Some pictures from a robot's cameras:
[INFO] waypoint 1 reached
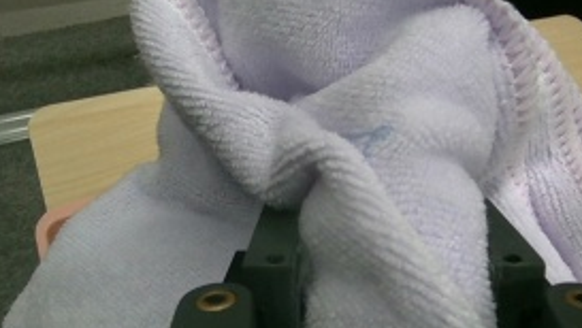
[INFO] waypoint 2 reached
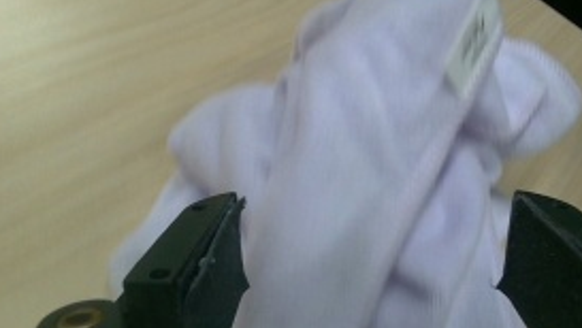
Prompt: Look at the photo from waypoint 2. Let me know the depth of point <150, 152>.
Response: It's roughly 0.24 metres from the lens.

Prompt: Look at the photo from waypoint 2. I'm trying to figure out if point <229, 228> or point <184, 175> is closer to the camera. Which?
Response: Point <229, 228>.

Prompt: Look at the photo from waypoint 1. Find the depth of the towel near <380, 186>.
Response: Maybe 0.08 metres.

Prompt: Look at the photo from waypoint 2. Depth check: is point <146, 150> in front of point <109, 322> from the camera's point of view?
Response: no

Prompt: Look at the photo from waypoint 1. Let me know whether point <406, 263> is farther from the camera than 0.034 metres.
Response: yes

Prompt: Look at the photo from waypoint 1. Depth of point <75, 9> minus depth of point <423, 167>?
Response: Looks like 1.39 metres.

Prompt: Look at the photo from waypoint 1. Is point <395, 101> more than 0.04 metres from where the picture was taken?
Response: yes

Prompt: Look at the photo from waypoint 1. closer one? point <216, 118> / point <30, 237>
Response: It looks like point <216, 118> is nearer.

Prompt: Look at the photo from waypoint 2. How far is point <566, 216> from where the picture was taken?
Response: It's about 0.08 metres away.

